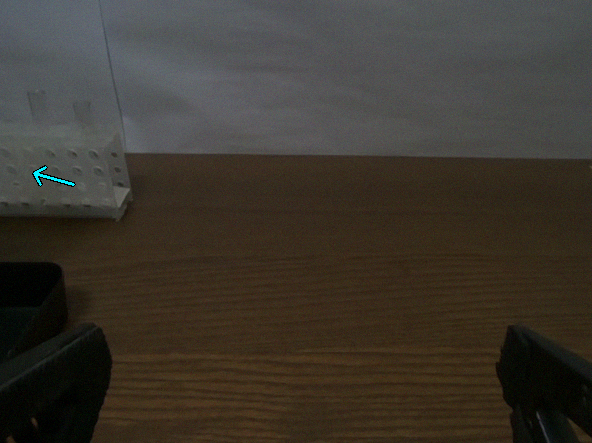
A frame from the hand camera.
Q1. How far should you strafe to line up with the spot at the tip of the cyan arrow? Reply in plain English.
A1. The arm's lateral step to align the jaws with the spot at the tip of the cyan arrow is 12.0 in left.

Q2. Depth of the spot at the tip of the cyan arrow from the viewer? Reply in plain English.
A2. The range from the camera to the spot at the tip of the cyan arrow is 16.6 in.

